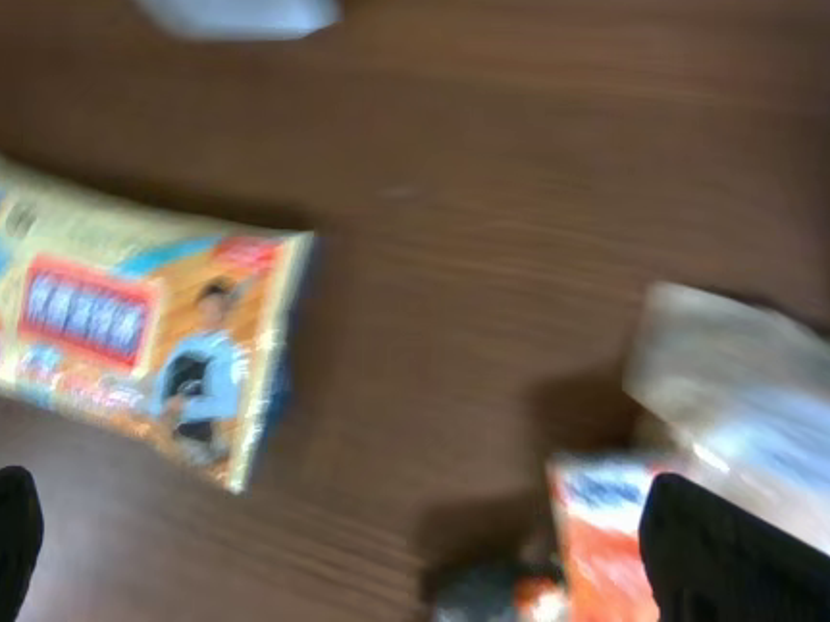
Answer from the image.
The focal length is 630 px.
**Question:** After going 100 millimetres forward, am I still short of the packet located at (116, 301)? True or false?
**Answer:** True

**Question:** How far sideways must you move the gripper to be aligned with the packet located at (116, 301)? A rough figure will do. Spell it out.
**Answer:** One hundred eighteen millimetres left

